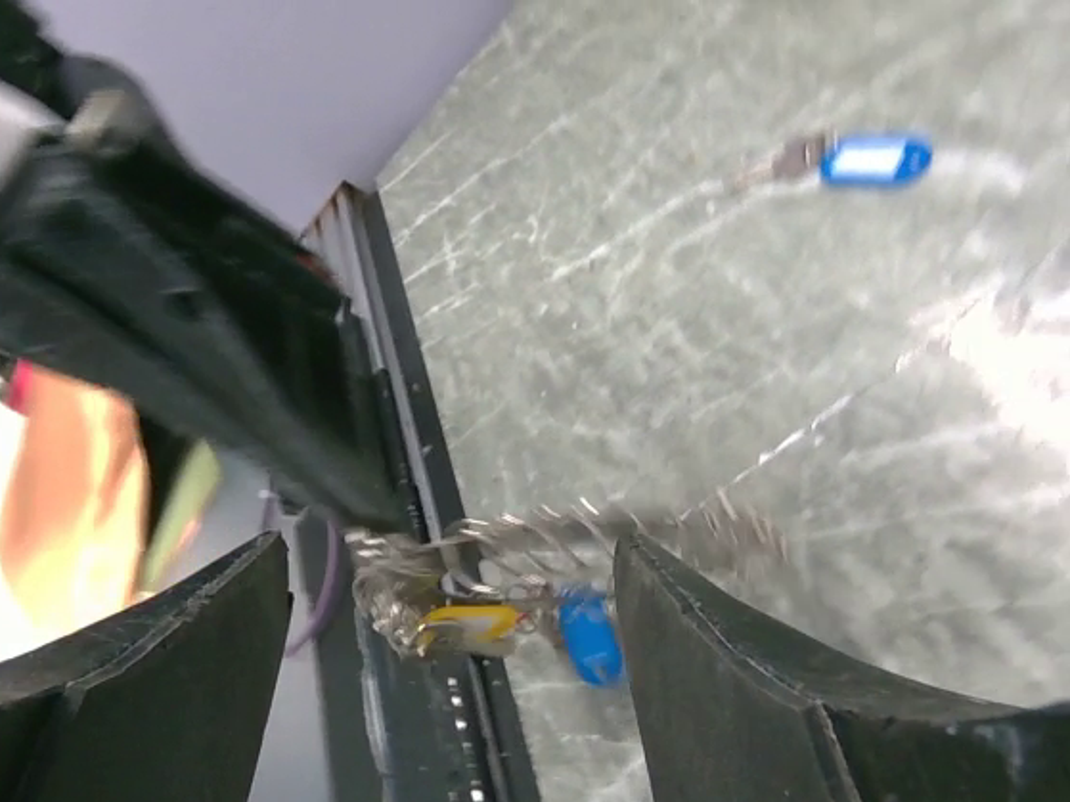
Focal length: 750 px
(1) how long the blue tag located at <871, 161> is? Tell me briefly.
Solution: 4.7 centimeters end to end.
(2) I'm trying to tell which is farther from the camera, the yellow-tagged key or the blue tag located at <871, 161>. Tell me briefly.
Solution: The blue tag is further away.
